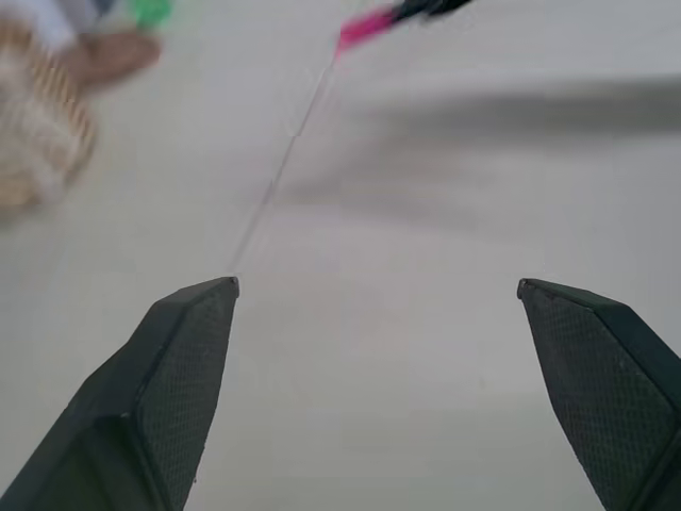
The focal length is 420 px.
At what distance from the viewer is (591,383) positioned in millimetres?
74

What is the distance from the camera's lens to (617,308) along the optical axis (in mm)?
73

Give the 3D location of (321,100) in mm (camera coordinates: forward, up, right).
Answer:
(364, 136, -16)

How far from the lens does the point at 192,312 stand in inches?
2.94

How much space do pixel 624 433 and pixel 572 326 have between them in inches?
0.81

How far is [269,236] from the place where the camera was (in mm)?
280

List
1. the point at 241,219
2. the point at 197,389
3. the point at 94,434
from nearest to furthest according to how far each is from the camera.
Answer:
1. the point at 94,434
2. the point at 197,389
3. the point at 241,219

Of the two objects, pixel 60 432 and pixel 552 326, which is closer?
pixel 60 432

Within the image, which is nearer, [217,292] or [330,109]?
[217,292]

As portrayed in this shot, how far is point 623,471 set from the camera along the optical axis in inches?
2.57

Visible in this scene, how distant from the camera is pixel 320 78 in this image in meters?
0.39

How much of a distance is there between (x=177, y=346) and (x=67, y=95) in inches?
16.27

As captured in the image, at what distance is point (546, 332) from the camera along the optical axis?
9.1cm

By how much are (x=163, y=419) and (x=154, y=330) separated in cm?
1.4

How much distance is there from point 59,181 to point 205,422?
0.38 metres

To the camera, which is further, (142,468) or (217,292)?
(217,292)

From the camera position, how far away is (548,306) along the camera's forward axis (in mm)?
90

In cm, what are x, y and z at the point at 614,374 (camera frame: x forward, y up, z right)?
(6.7, -1.9, 4.4)

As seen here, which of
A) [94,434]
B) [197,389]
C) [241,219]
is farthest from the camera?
[241,219]

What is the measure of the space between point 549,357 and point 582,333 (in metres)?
0.01

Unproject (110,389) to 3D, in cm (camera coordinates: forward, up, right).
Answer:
(5.9, -1.9, -3.3)

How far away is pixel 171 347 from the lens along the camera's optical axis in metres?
0.07
